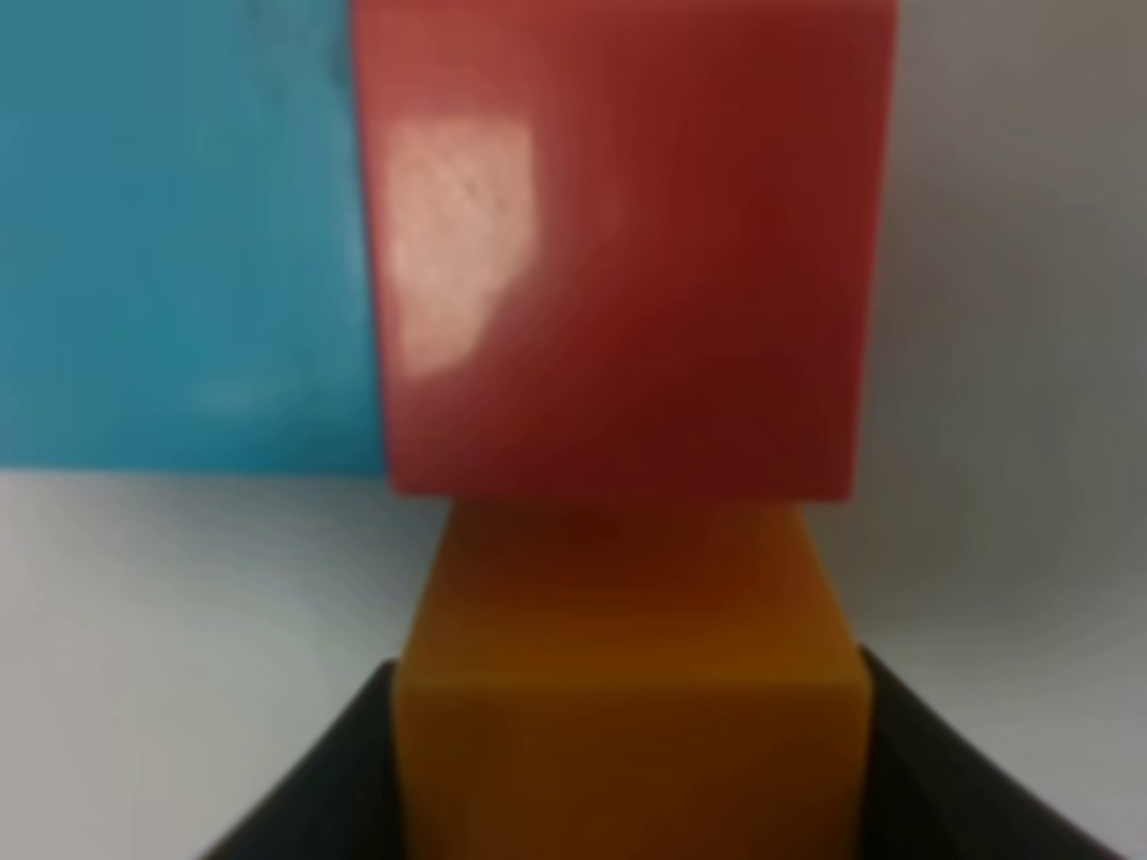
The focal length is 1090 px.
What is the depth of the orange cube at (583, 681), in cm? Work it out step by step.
Physical span ~ 4.5 cm
Endpoints: (396, 681), (868, 681)
Apparent span = 868 - 396 = 472 px
Depth = focal length * physical span / apparent span = 1090 * 4.5 / 472 = 10.4 cm
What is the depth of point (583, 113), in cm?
8.7
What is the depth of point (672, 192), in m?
0.09
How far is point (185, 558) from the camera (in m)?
0.16
